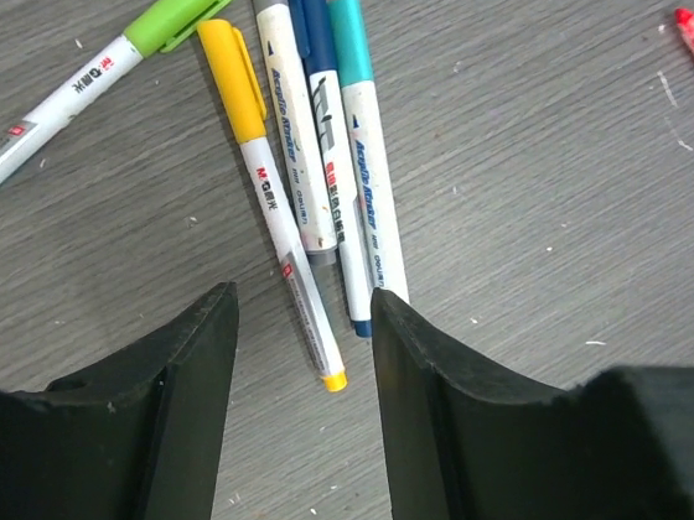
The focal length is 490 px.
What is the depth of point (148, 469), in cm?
6.8
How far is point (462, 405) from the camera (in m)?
0.062
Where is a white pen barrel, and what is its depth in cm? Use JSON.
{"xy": [361, 103], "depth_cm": 17.4}
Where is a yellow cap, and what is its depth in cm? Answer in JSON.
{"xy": [226, 52], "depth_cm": 16.2}
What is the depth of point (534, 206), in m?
0.202
